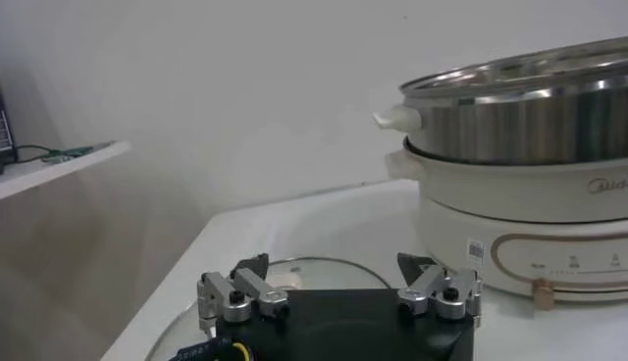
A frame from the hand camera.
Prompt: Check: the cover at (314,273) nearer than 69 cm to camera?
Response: yes

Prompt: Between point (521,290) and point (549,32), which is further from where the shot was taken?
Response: I'd go with point (549,32).

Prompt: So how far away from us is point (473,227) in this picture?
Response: 33.2 cm or so.

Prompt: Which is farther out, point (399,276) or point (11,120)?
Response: That's point (11,120).

